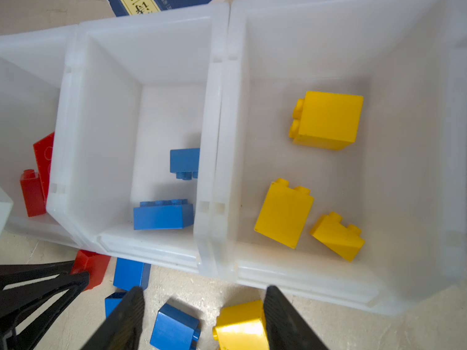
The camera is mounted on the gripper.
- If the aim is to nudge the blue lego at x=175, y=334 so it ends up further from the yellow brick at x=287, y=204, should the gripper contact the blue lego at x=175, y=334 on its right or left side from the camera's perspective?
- Right
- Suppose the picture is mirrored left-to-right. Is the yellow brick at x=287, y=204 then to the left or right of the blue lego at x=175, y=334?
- Left
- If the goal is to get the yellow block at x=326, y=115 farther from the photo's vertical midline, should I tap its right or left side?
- Left
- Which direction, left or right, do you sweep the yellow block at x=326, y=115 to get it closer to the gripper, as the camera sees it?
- Left
